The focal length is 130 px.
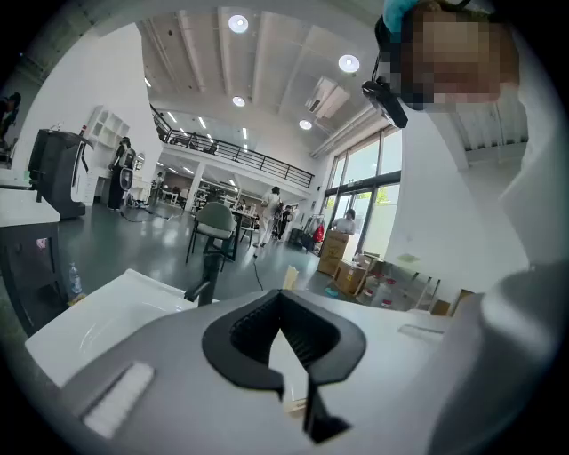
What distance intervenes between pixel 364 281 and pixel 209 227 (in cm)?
247.9

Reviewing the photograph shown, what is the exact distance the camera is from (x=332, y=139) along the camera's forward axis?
194.41 inches

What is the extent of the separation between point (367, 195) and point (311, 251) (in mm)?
2780

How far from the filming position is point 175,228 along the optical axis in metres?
2.439

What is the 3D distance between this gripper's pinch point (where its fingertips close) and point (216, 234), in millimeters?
1639

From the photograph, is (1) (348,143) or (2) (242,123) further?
(2) (242,123)

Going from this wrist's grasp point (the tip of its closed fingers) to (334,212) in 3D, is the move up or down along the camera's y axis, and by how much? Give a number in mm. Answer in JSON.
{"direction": "up", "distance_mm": 460}

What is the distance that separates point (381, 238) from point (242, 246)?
3192mm

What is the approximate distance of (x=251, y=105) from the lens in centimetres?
538.4

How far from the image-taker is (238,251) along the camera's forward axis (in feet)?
8.373

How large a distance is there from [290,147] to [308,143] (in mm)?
1024

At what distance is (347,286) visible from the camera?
6.371ft

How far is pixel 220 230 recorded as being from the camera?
162.4cm

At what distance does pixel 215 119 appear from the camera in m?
5.382

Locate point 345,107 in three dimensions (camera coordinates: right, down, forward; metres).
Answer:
(2.395, -4.258, 3.704)

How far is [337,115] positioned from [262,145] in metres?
3.700

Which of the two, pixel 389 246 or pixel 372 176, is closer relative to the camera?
pixel 389 246

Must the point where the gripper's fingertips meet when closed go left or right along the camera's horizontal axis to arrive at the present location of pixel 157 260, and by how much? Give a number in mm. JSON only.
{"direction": "left", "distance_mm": 1365}

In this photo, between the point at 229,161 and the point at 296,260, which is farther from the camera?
the point at 229,161

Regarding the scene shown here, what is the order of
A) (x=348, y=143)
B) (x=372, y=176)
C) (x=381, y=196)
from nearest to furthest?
(x=381, y=196)
(x=372, y=176)
(x=348, y=143)

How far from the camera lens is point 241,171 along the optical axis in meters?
5.835

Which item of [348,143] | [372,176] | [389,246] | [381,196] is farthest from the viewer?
[348,143]

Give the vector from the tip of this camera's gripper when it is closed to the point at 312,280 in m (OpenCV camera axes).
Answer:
(0.567, 0.949, 2.124)

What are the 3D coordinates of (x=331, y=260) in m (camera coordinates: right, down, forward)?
(1.176, 0.851, 2.911)

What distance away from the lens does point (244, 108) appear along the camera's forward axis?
544.3 centimetres

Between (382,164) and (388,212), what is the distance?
1.485 metres

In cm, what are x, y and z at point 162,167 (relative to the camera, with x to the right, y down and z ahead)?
(-650.8, -313.0, 567.1)
